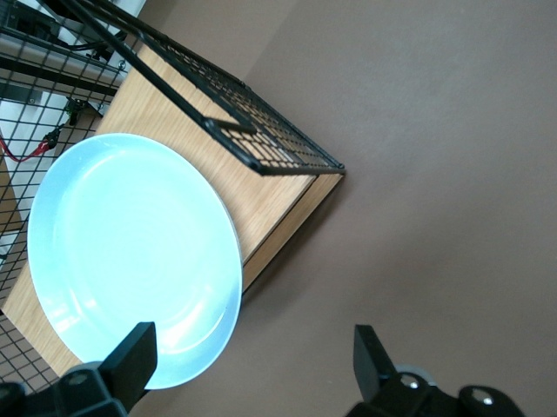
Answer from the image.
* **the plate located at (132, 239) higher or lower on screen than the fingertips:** Higher
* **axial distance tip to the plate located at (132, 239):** 9 cm
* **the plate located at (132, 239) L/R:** Left
